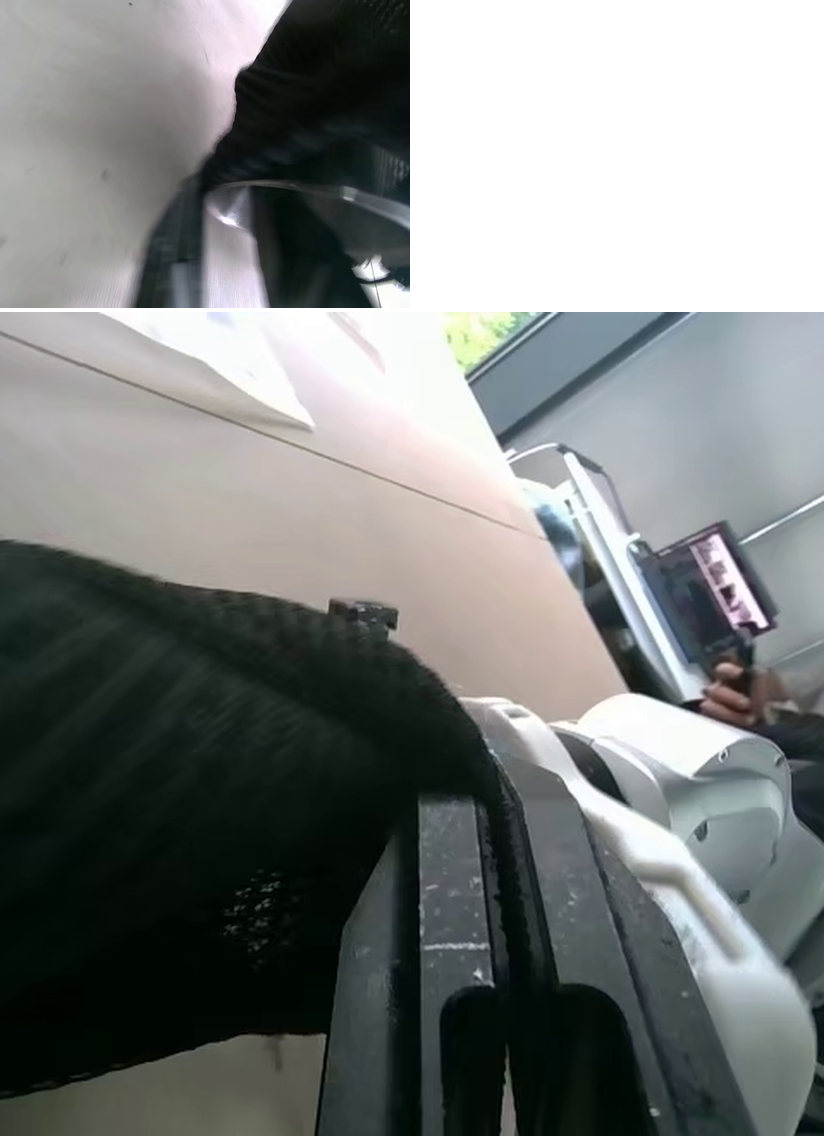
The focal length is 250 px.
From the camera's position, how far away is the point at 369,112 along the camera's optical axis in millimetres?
50

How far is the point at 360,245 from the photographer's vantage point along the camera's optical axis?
0.213 feet

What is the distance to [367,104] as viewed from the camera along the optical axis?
0.164 ft

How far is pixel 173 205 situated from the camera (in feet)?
0.250

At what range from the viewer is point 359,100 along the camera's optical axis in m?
0.051

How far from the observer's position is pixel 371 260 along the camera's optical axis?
0.066 m

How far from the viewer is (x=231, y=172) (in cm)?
7.9

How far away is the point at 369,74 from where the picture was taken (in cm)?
4.9

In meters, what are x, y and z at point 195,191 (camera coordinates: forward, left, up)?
(0.079, 0.002, -0.012)

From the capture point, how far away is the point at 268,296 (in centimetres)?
7.6
